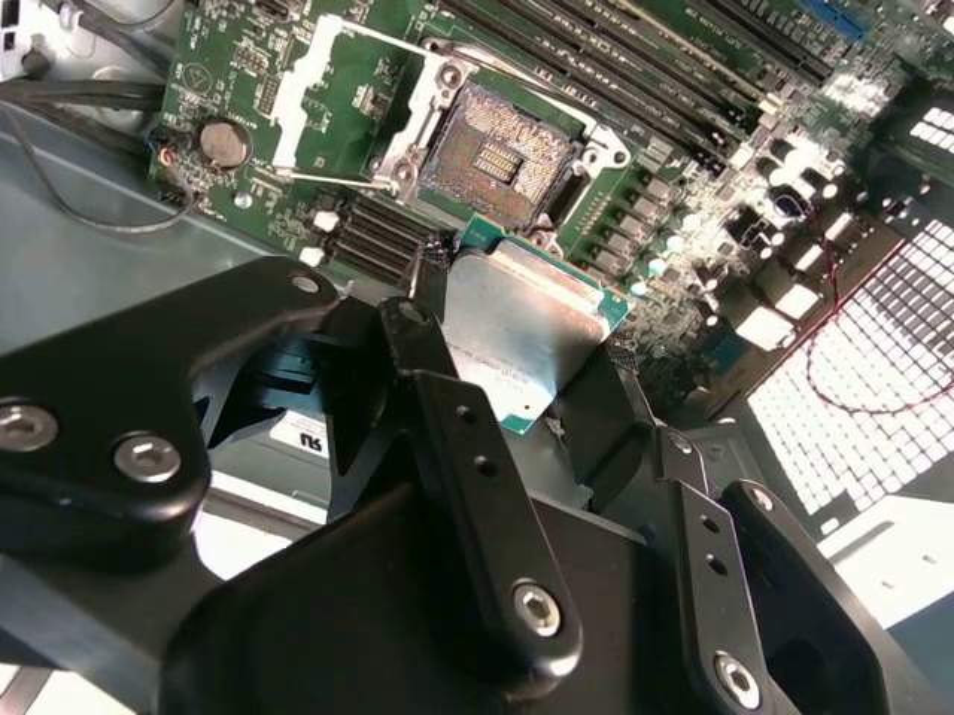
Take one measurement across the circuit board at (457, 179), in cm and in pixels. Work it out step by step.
Real size ~ 30.4 cm
Opposite edges: (187, 179), (839, 179)
Apparent size = 839 - 187 = 652 px
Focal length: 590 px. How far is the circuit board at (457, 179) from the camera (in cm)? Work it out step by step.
Distance from the camera = focal length * real size / apparent size = 590 * 30.4 / 652 = 27.5 cm
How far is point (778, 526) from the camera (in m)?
0.105
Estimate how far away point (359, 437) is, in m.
0.105
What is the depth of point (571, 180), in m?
0.272
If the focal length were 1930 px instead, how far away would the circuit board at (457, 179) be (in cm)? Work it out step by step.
Distance from the camera = focal length * real size / apparent size = 1930 * 30.4 / 652 = 90.0 cm
